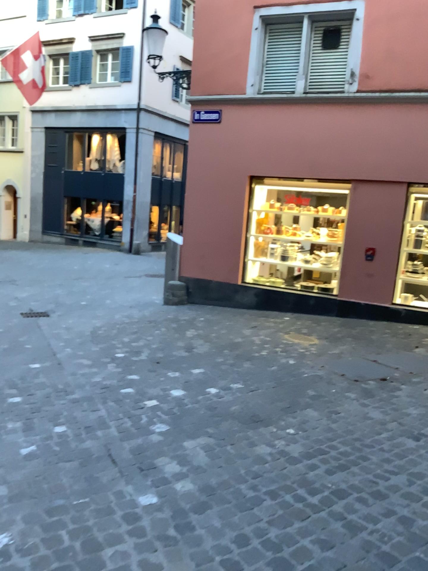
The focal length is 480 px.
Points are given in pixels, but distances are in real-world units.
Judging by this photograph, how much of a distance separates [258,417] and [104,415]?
108 centimetres

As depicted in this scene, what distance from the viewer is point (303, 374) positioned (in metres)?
4.31

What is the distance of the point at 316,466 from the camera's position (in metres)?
2.69

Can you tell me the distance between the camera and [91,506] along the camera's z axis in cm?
222

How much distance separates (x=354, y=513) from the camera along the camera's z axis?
2238mm

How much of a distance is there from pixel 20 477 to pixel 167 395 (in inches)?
58.3

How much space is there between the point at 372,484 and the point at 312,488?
1.10 ft

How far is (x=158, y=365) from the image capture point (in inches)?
181

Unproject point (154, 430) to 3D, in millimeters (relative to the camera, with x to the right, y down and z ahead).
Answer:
(-389, 991, 3137)

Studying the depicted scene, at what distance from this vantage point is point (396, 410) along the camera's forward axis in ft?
11.5

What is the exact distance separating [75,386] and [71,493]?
1.68 metres

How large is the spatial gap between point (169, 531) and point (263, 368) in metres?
2.57

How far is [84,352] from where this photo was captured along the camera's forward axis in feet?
16.4

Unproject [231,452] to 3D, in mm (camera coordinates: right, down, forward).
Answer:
(111, 1031, 2842)

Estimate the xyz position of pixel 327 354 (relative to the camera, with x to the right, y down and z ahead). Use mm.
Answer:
(1175, 773, 4906)

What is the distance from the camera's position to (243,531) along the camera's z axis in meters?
2.07

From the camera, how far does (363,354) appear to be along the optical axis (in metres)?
4.87
